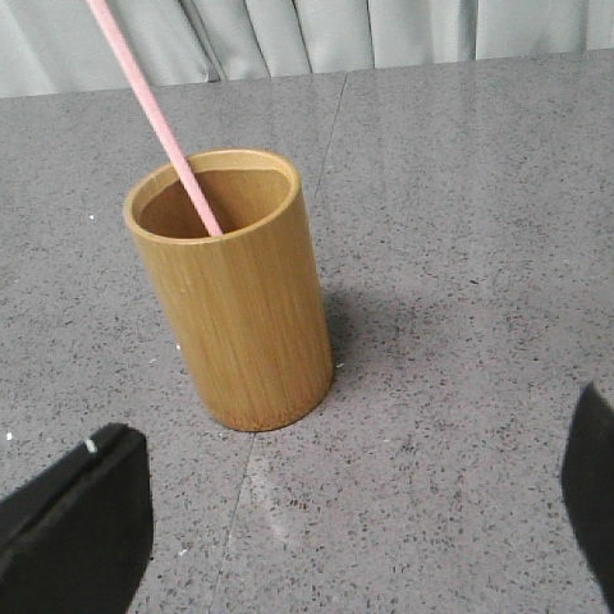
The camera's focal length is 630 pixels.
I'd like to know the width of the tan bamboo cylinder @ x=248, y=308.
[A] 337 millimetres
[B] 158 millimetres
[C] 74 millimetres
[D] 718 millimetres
[C]
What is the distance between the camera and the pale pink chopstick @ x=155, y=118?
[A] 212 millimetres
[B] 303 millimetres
[B]
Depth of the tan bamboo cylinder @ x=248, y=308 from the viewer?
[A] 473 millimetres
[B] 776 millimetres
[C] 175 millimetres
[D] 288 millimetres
[D]
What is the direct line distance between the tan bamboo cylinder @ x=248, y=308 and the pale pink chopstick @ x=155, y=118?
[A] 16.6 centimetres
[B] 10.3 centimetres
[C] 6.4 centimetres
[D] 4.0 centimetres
[B]
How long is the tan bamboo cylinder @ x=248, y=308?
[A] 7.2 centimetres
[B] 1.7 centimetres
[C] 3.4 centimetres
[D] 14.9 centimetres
[D]
